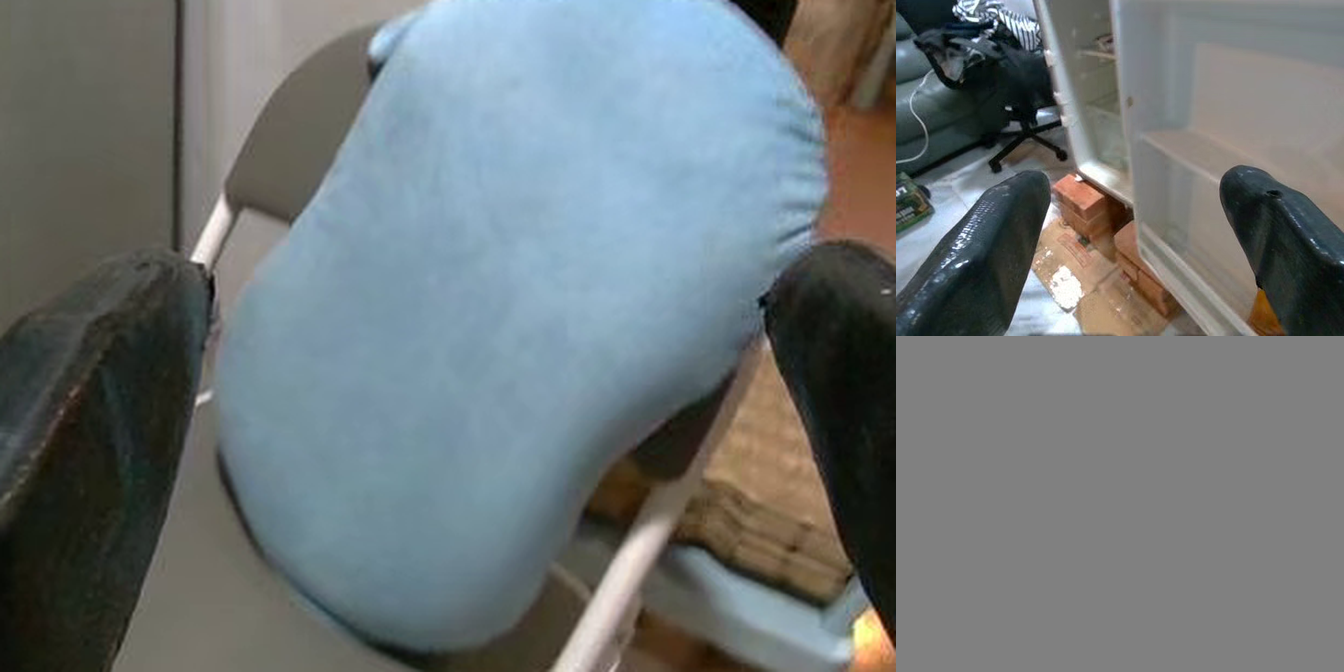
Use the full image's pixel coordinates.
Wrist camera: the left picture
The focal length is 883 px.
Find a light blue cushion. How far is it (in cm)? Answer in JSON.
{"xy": [527, 268], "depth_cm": 49.2}
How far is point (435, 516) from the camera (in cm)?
50.2
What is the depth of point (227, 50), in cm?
85.4
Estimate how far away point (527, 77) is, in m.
0.52
